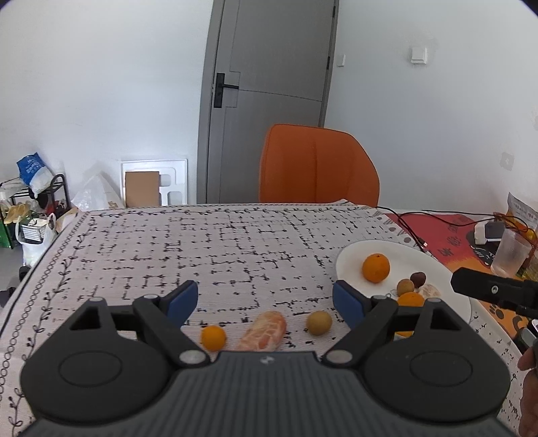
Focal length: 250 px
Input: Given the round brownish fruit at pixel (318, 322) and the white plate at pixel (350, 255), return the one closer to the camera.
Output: The round brownish fruit.
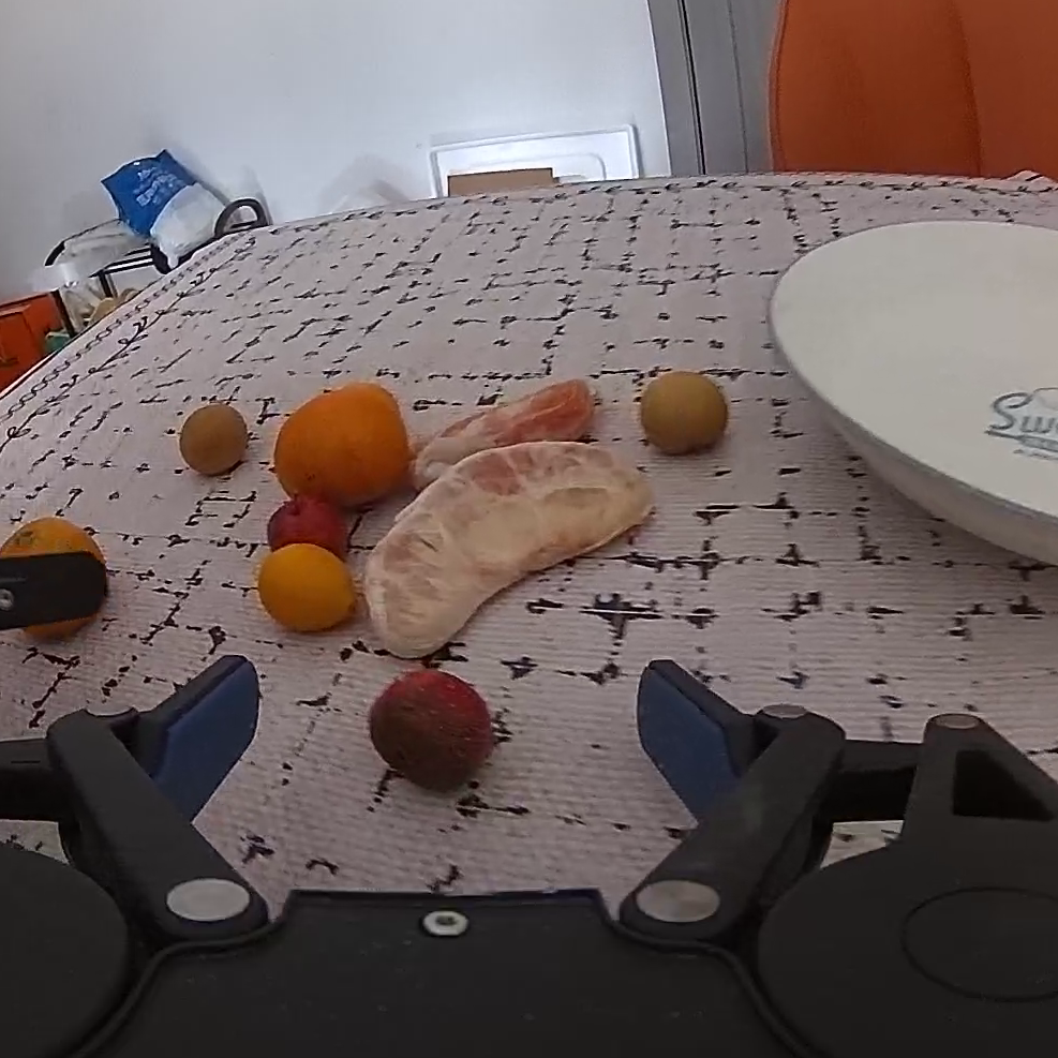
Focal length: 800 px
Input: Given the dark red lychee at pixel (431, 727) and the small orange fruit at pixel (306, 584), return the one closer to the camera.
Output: The dark red lychee.
